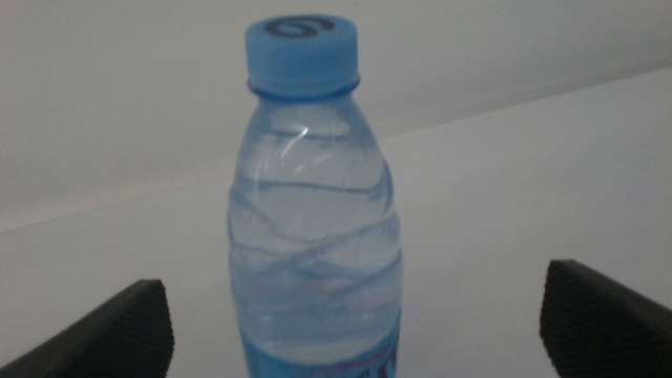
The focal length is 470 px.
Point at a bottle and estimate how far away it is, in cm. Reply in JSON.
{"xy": [343, 298], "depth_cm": 27.1}
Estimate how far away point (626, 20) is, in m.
0.514
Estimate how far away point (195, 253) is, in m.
0.308
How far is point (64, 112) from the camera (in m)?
0.349
